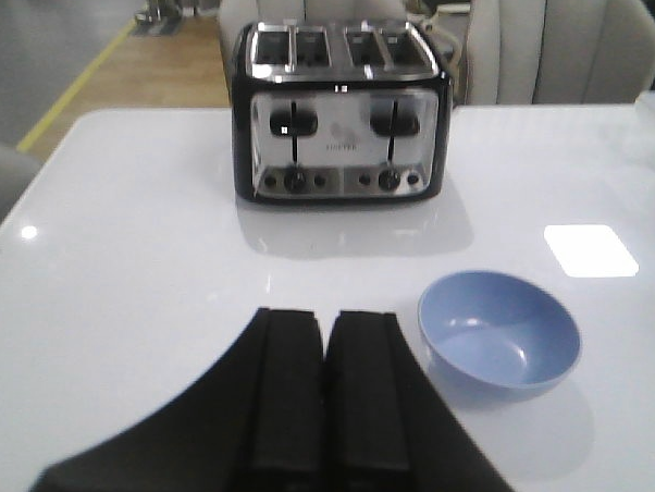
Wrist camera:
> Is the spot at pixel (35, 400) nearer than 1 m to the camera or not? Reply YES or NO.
YES
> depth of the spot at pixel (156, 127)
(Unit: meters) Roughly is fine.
0.86 m
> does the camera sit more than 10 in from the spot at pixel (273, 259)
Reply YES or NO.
YES
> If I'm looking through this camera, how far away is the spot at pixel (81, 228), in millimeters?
649 mm
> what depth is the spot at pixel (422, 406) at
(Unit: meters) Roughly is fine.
0.09 m
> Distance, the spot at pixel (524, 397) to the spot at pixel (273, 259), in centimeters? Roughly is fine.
30 cm
